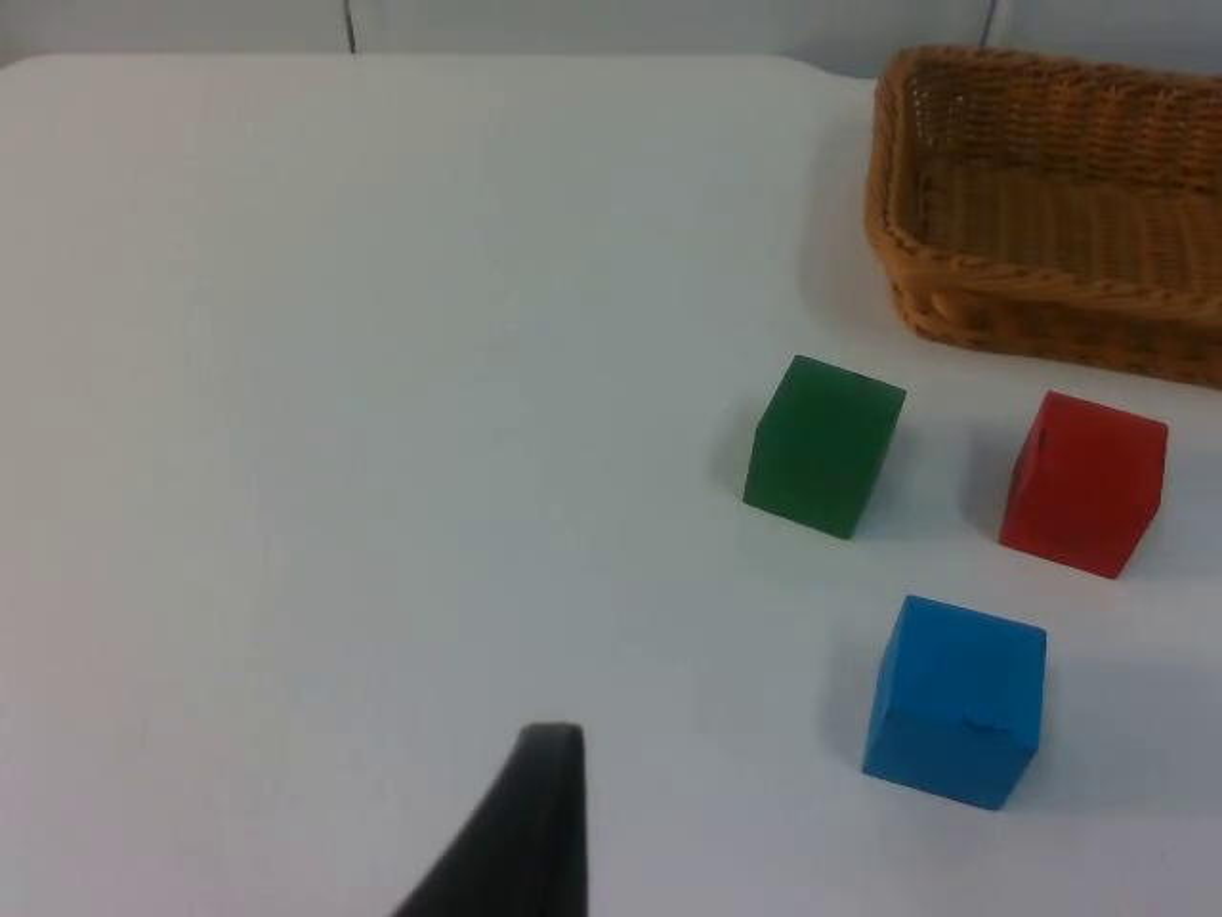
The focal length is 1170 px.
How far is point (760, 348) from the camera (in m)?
0.575
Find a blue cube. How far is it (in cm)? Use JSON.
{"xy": [961, 673], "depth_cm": 40.1}
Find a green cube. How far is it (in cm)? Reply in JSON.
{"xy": [825, 428], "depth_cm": 47.3}
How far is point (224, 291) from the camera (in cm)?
58.7
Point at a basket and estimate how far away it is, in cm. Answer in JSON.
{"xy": [1045, 190], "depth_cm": 64.7}
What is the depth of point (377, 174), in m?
0.655
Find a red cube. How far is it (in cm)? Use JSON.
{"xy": [1083, 501], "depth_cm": 46.4}
